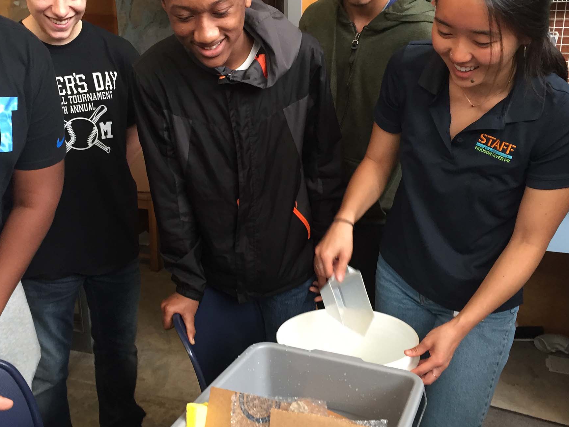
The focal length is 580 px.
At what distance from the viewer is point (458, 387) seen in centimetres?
126

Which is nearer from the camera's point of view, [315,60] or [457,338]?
[457,338]

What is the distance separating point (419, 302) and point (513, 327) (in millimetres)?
192

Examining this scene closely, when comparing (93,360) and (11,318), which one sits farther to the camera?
(93,360)

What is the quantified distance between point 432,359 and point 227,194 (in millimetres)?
578

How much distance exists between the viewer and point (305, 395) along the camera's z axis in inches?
37.8

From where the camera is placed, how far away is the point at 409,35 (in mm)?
1539

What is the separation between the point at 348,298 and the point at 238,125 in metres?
0.45

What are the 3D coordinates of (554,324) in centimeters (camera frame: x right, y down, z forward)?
(122, 50, 273)

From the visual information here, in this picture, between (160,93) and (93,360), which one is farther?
(93,360)

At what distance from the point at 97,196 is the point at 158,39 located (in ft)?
6.20

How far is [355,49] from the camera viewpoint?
1.61m

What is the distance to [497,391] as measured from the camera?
2.44 metres

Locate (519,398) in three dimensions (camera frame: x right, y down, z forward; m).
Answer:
(0.93, 0.74, 2.40)

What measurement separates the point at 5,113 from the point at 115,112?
1.56ft

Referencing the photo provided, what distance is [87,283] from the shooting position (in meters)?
1.67

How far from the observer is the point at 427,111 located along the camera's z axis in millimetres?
1217

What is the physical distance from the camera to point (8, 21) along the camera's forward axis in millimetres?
1158

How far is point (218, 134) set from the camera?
132 cm

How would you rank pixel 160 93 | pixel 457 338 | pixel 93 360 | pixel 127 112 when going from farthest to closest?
pixel 93 360 → pixel 127 112 → pixel 160 93 → pixel 457 338

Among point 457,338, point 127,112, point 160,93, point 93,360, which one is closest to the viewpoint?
point 457,338

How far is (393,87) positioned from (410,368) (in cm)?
60

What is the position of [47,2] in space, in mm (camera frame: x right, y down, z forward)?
(-583, -520, 1402)
